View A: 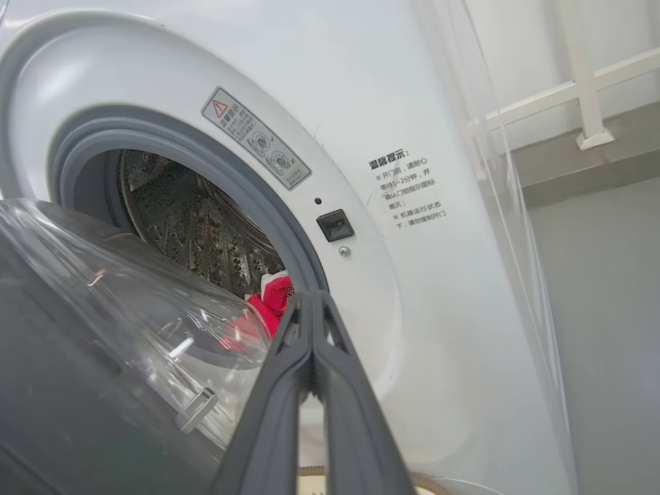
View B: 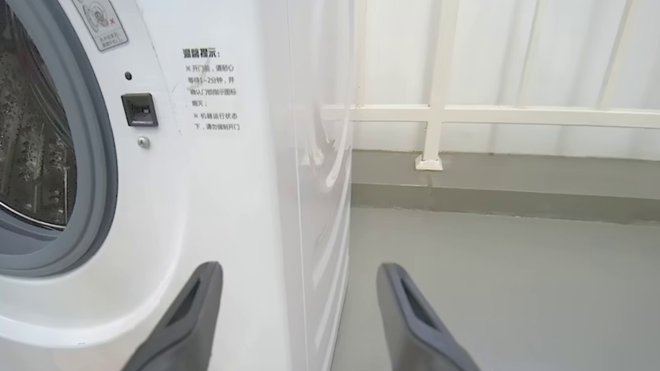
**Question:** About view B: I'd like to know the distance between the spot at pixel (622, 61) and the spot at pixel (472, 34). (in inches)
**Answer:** Around 14.2 inches, point to point.

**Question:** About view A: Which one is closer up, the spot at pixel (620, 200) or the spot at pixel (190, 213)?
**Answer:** That would be the spot at pixel (190, 213).

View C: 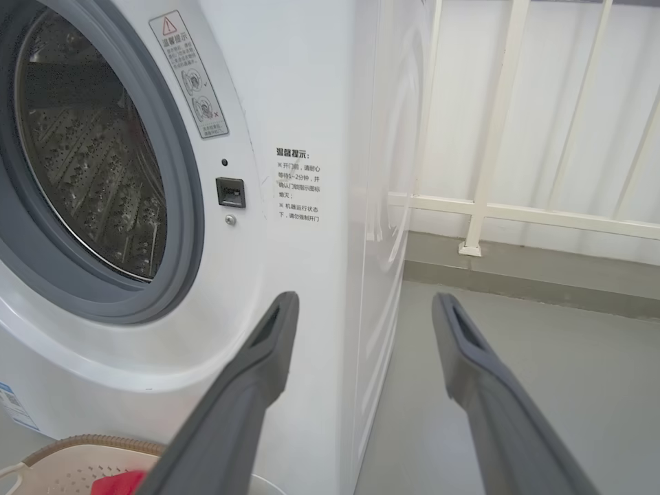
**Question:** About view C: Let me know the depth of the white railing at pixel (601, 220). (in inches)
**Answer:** Looks like 37.4 inches.

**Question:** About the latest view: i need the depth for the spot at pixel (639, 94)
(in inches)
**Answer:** 34.1 inches, roughly.

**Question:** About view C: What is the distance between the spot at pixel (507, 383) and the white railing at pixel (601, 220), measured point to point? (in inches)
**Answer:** Just about 46.4 inches.

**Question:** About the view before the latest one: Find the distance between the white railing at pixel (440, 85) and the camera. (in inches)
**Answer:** Around 43.5 inches.

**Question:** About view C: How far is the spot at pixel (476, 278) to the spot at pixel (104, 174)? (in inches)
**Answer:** They're about 37.9 inches apart.

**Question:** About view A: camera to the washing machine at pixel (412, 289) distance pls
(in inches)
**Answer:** I'd estimate 9.0 inches.

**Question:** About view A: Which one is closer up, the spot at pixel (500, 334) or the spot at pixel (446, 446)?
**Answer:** The spot at pixel (500, 334) is closest.

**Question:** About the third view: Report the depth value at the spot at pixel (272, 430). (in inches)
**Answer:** Around 13.2 inches.

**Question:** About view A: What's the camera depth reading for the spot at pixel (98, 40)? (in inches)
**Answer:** Looks like 8.5 inches.

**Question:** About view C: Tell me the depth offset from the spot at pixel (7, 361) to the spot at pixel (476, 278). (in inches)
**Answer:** 21.4 inches.

